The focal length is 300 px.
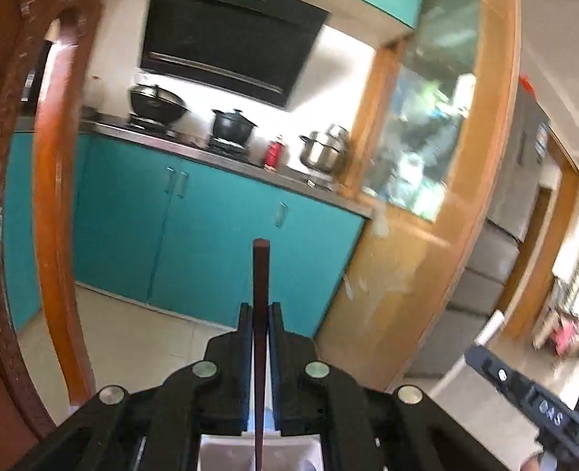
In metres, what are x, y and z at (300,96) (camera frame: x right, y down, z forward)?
(0.078, -0.809, 1.622)

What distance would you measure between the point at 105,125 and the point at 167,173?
344mm

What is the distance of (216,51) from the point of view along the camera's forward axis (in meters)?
1.307

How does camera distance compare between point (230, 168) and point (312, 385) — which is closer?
point (312, 385)

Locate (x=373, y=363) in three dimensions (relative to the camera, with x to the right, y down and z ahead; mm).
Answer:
(322, 469, 1009)

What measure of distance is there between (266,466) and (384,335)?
2.717 feet

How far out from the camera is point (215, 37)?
1241 mm

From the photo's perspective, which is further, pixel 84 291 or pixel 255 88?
pixel 255 88

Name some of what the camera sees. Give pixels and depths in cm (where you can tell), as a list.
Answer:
- black range hood (232, 36): 123.9 cm
- dark brown chopstick (260, 279)

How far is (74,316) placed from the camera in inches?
9.45

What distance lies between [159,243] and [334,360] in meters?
0.935

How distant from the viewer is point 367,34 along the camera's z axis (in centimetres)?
148.0

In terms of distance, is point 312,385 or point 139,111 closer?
point 312,385

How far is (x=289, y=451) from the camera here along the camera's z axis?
28.1cm

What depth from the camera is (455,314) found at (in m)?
1.440

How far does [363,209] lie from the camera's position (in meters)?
1.332

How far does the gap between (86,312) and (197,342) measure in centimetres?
52.1

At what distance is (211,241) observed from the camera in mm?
1243
